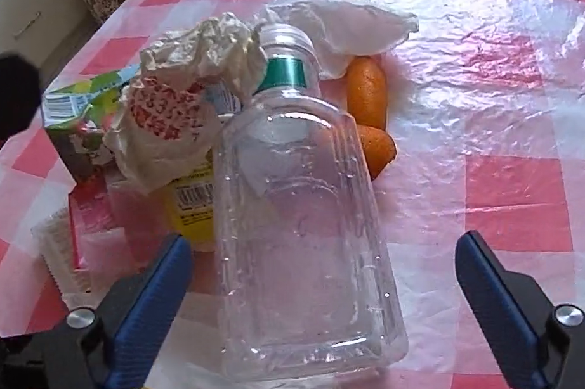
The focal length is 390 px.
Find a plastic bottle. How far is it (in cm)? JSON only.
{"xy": [307, 277], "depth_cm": 10.7}
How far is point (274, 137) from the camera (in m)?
0.131
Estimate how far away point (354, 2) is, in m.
0.257
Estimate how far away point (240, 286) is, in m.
0.107
